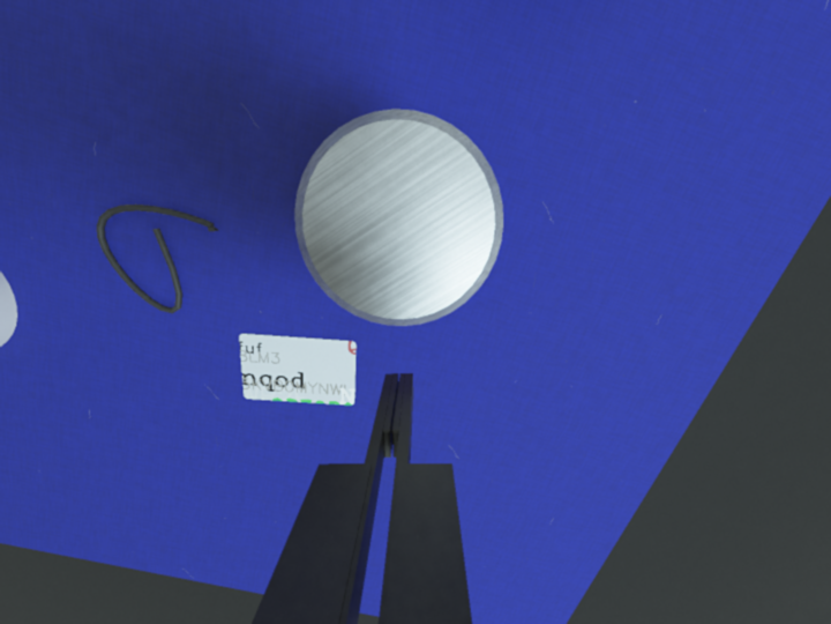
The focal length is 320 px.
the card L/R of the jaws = Left
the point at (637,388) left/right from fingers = 7 inches to the right
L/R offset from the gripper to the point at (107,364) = 9 inches to the left
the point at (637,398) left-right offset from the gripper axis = 7 inches to the right
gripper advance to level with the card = 4 inches
